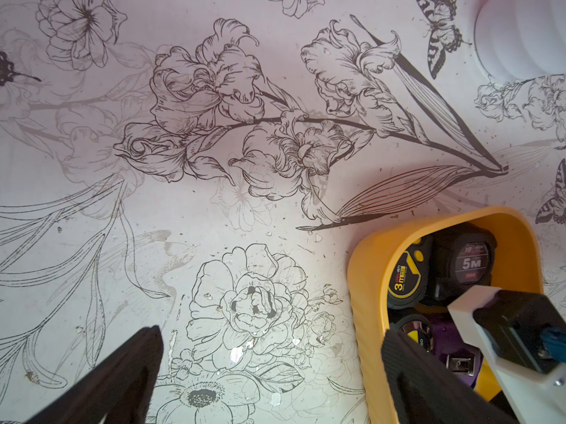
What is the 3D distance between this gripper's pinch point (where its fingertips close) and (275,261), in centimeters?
12.0

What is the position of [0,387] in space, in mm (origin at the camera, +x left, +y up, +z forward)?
(200, -117, 163)

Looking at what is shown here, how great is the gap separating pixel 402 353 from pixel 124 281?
0.630 ft

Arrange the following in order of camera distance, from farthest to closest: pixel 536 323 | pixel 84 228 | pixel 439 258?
pixel 439 258 > pixel 84 228 > pixel 536 323

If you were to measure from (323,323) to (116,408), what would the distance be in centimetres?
18.6

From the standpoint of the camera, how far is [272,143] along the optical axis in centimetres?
21.1

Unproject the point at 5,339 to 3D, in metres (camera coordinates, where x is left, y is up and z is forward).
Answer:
(0.196, -0.084, 0.163)

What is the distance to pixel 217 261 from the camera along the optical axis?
0.20m

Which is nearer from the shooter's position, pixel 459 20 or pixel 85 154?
pixel 85 154

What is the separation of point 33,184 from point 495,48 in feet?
1.42

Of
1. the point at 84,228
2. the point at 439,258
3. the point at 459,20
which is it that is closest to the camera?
the point at 84,228

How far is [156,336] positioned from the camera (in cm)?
9.8

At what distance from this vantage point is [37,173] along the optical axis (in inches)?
6.46

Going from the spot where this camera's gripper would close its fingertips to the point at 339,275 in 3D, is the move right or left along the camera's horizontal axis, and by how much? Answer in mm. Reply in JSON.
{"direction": "right", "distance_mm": 57}

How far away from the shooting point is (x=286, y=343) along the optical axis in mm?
222

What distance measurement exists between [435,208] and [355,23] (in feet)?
0.64

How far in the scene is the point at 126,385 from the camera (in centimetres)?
7.5

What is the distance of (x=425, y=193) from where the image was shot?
0.26 meters

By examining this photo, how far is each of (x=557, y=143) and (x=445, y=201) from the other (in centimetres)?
19.1

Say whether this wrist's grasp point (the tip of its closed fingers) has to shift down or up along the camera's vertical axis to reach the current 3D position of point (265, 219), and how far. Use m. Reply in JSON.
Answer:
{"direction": "up", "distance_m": 0.043}

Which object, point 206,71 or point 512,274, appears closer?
point 206,71

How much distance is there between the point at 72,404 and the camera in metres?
0.06

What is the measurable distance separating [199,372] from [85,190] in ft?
0.54

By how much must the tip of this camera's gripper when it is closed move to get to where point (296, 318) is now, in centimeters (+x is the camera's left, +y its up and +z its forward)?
(-1.5, -4.3, 12.7)

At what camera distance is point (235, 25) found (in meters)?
0.20

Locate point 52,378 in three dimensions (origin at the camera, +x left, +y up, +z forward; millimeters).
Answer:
(171, -116, 172)
